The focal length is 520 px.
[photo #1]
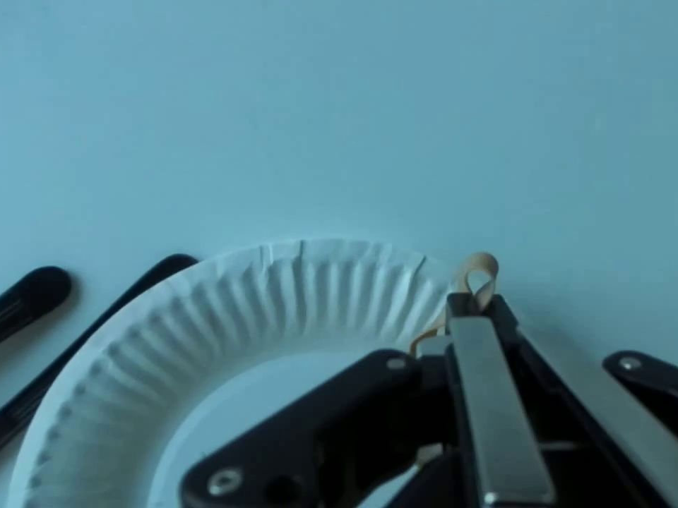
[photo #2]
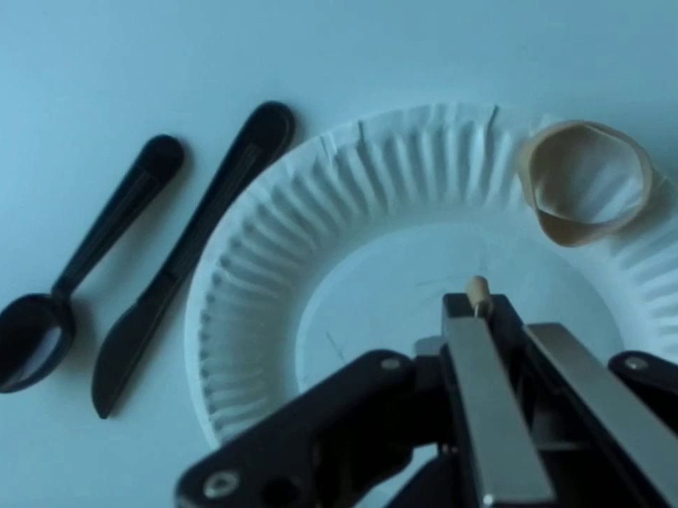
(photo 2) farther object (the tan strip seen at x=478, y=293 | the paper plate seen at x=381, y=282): paper plate
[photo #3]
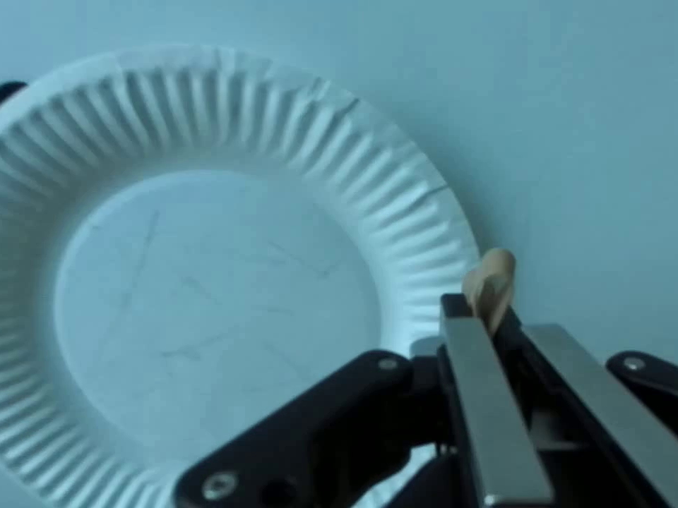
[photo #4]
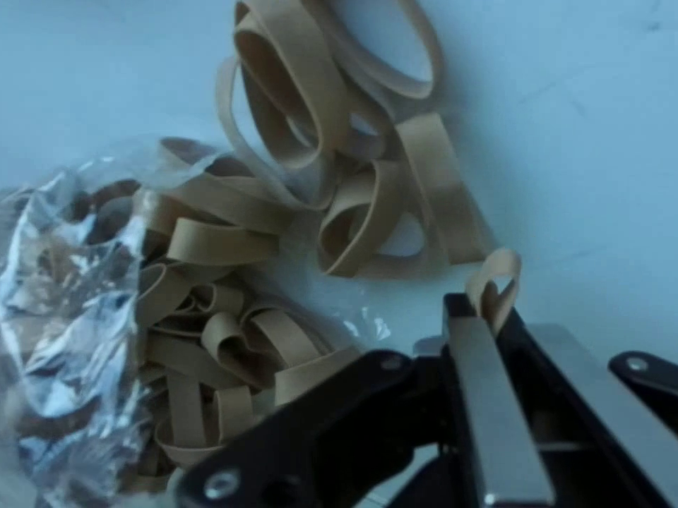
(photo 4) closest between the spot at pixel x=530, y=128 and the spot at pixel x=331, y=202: spot at pixel x=530, y=128
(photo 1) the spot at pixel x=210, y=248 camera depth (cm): 21.1
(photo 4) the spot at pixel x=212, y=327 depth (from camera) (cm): 21.4
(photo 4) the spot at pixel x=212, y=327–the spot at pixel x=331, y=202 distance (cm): 7.5
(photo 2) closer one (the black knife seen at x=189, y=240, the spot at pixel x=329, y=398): spot at pixel x=329, y=398
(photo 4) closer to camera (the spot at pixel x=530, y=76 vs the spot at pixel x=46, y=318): spot at pixel x=530, y=76
